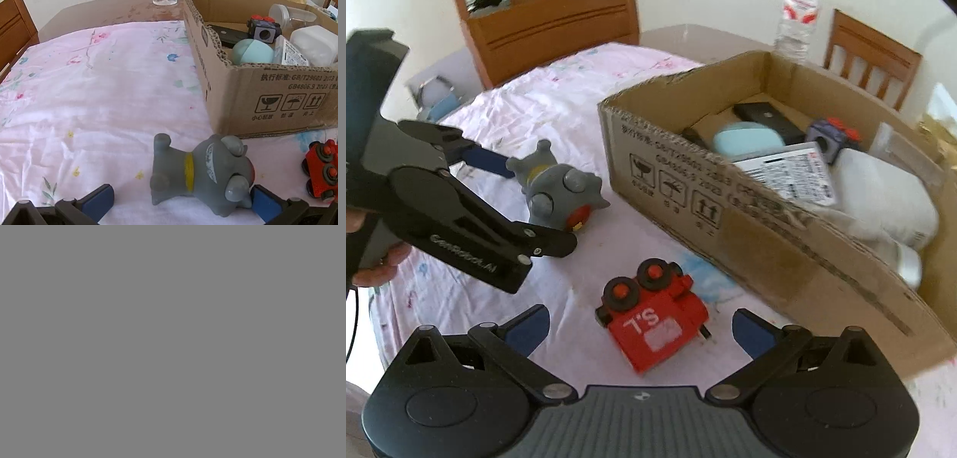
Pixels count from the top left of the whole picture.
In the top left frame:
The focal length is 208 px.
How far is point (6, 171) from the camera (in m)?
0.147
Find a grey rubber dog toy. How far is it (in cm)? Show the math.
Pixel: (202, 174)
Edges: (152, 169), (254, 178)
Size in pixels = sqrt((254 - 152)**2 + (178 - 169)**2) = 102 px
Physical size ~ 6.5 cm
Distance = focal length * physical size / size in pixels = 208 * 6.5 / 102 = 13.3 cm
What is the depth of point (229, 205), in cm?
12.2
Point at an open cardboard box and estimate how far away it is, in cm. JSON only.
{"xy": [282, 95], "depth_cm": 14.0}
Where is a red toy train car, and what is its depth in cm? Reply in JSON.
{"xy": [333, 174], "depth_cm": 12.4}
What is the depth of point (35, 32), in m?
0.388
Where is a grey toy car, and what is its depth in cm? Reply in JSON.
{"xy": [264, 29], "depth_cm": 25.4}
